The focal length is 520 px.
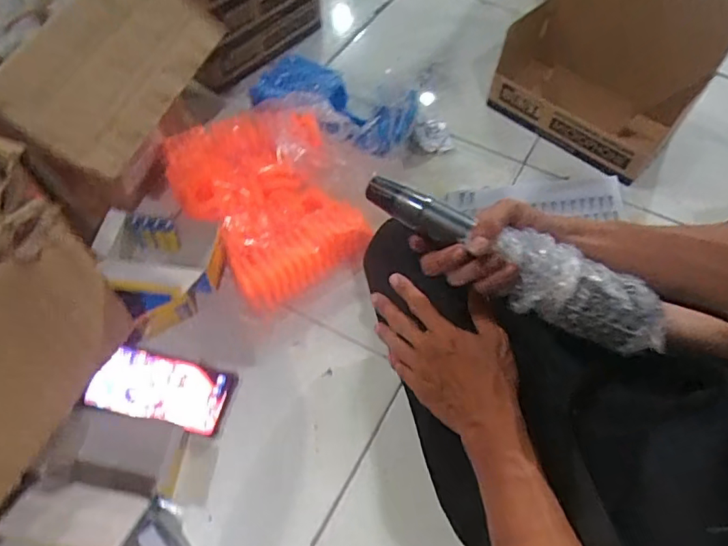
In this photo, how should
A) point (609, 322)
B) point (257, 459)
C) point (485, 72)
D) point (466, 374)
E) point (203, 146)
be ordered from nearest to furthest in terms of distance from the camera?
point (609, 322)
point (466, 374)
point (257, 459)
point (203, 146)
point (485, 72)

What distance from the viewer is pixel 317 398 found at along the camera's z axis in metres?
0.61

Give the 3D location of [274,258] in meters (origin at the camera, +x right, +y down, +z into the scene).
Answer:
(-0.110, -0.017, 0.632)

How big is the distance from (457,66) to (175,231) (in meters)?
0.61

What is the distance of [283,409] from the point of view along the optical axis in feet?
1.96

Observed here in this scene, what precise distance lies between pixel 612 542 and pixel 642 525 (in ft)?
0.08

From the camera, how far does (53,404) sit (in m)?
0.45

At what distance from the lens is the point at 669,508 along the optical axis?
0.36m

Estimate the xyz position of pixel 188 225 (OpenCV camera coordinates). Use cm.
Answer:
(-21.3, -5.8, 63.1)

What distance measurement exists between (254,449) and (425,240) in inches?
12.06

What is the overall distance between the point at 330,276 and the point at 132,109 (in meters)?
0.30

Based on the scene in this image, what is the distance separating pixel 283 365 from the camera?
625mm

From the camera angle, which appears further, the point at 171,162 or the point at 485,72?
the point at 485,72

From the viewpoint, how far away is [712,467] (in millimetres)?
349

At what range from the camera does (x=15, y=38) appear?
517 mm

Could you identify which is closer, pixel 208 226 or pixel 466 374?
pixel 466 374

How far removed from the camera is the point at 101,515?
0.48 meters

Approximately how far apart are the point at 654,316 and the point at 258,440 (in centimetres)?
41.5

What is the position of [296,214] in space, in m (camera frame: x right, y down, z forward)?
(-0.089, -0.076, 0.679)

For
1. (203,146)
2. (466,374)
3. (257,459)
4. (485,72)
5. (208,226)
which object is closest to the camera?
(466,374)

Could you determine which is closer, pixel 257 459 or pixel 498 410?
pixel 498 410

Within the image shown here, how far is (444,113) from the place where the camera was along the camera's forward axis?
0.85m

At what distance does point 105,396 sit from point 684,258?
58.9 centimetres
